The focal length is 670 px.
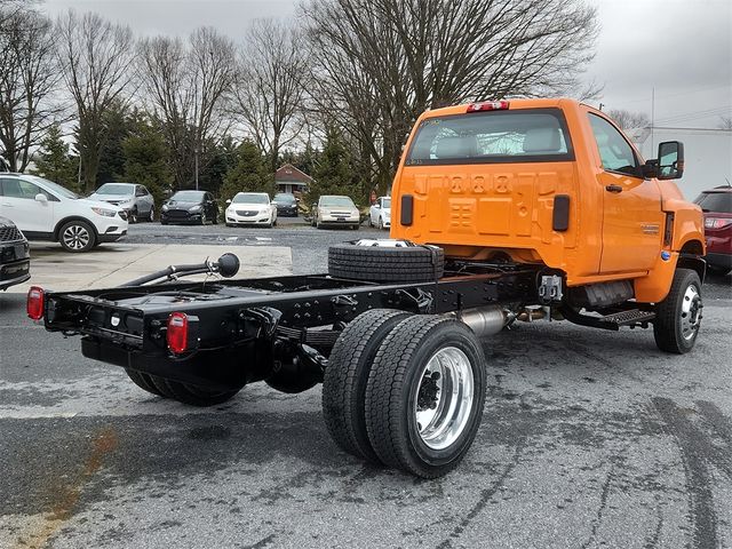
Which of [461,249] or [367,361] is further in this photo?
[461,249]

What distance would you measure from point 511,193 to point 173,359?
10.3 feet

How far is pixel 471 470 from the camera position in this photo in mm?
3559

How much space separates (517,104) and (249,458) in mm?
3567

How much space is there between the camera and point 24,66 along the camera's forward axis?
35750 millimetres

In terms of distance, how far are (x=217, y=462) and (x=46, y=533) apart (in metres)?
0.97

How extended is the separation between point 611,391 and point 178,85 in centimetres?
5081

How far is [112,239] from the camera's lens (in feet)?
49.3

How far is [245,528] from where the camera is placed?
2846mm

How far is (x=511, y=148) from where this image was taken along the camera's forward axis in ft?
17.9

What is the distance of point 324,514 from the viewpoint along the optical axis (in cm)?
300

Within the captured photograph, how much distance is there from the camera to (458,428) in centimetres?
360

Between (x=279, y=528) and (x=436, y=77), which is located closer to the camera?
(x=279, y=528)

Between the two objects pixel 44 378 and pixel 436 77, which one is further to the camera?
pixel 436 77

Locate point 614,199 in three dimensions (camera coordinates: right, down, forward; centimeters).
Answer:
(197, -59, 532)

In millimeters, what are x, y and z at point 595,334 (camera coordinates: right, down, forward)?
(2592, 679, 7586)

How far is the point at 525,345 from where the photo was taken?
6.77 m

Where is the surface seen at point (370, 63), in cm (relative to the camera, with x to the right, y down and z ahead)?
(18, -963, 3061)

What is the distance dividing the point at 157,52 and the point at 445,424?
52.0 meters

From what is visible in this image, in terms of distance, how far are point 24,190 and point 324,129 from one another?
27.4 meters

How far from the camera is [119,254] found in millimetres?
14391

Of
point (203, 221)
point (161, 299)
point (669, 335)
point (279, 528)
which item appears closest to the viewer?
point (279, 528)

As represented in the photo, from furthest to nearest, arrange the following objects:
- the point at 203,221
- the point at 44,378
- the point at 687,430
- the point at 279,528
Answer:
1. the point at 203,221
2. the point at 44,378
3. the point at 687,430
4. the point at 279,528
